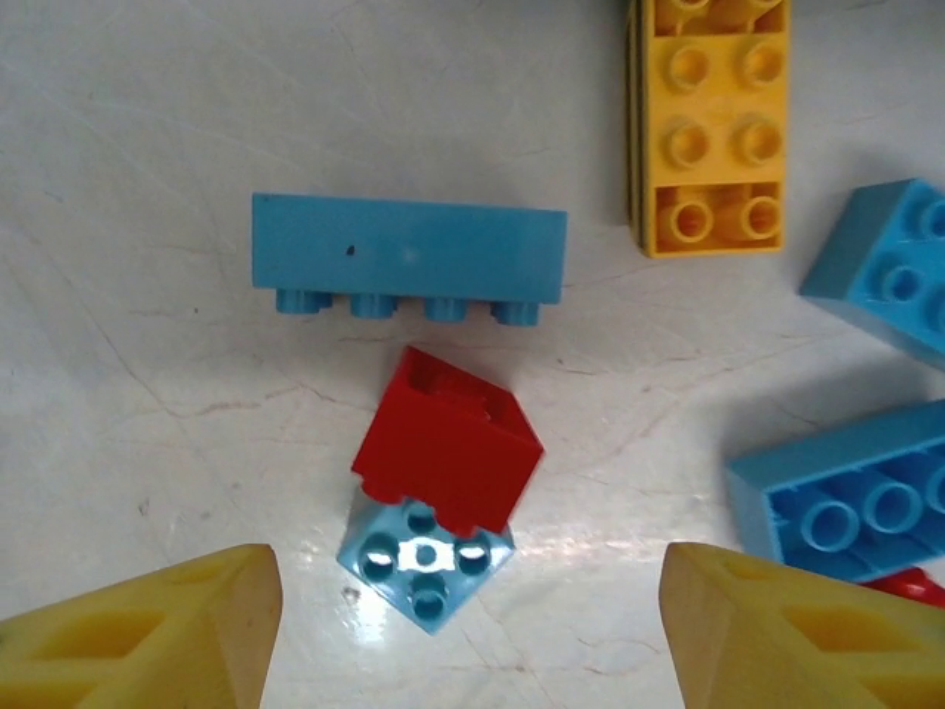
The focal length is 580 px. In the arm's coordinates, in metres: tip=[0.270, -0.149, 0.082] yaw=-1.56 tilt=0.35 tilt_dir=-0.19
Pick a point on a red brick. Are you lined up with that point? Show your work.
Red brick: pixel (446, 445)
Going straight down, the gripper lands at: (461, 529)
Offset right in the image ≈ -0.003 m
Offset up in the image ≈ 0.017 m
Image right, in the arm's axes = (cos(yaw), sin(yaw)) = (cos(-1.56), sin(-1.56)) = (0.011, -1.000)
Image up, in the arm's axes = (-sin(yaw), cos(yaw)) = (1.000, 0.011)
Move = offset right × image right + offset up × image up = -0.003 × (0.011, -1.000) + 0.017 × (1.000, 0.011) = (0.017, 0.003) m
New position = tip + move = (0.270, -0.149) + (0.017, 0.003) = (0.287, -0.146) m
Length of the move = √(0.017² + 0.003²) = 0.017 m
Lined up (within 0.02 m)? 0.017 < 0.02, so yes
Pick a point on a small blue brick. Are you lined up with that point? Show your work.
Small blue brick: pixel (425, 559)
Going straight down, the gripper lands at: (461, 529)
Offset right in the image ≈ -0.006 m
Offset up in the image ≈ -0.019 m
Image right, in the arm's axes = (cos(yaw), sin(yaw)) = (cos(-1.56), sin(-1.56)) = (0.011, -1.000)
Image up, in the arm's axes = (-sin(yaw), cos(yaw)) = (1.000, 0.011)
Move = offset right × image right + offset up × image up = -0.006 × (0.011, -1.000) + (-0.019) × (1.000, 0.011) = (-0.019, 0.006) m
New position = tip + move = (0.270, -0.149) + (-0.019, 0.006) = (0.251, -0.143) m
Length of the move = √((-0.019)² + 0.006²) = 0.01992 m
Lined up (within 0.02 m)? 0.01992 < 0.02, so yes
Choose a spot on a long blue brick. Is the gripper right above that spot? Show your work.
Long blue brick: pixel (409, 251)
Going straight down, the gripper lands at: (461, 529)
Offset right in the image ≈ -0.008 m
Offset up in the image ≈ 0.053 m
Image right, in the arm's axes = (cos(yaw), sin(yaw)) = (cos(-1.56), sin(-1.56)) = (0.011, -1.000)
Image up, in the arm's axes = (-sin(yaw), cos(yaw)) = (1.000, 0.011)
Move = offset right × image right + offset up × image up = -0.008 × (0.011, -1.000) + 0.053 × (1.000, 0.011) = (0.053, 0.009) m
New position = tip + move = (0.270, -0.149) + (0.053, 0.009) = (0.323, -0.140) m
Length of the move = √(0.053² + 0.009²) = 0.054 m
Lined up (within 0.02 m)? 0.054 ≥ 0.02, so no
